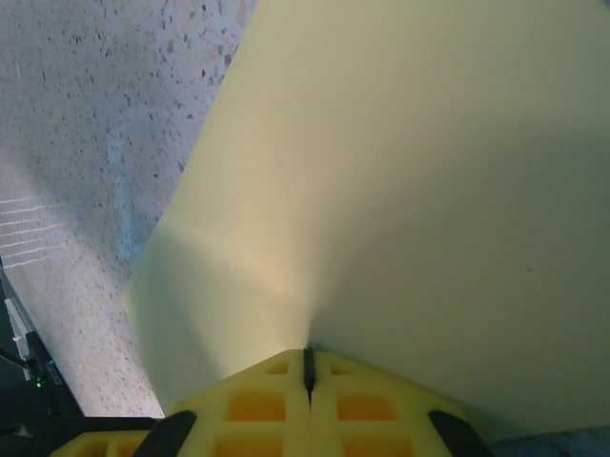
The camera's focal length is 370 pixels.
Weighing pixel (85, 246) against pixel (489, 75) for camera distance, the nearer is pixel (489, 75).
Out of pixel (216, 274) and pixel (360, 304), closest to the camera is pixel (360, 304).
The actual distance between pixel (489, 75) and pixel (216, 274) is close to 0.093 m.
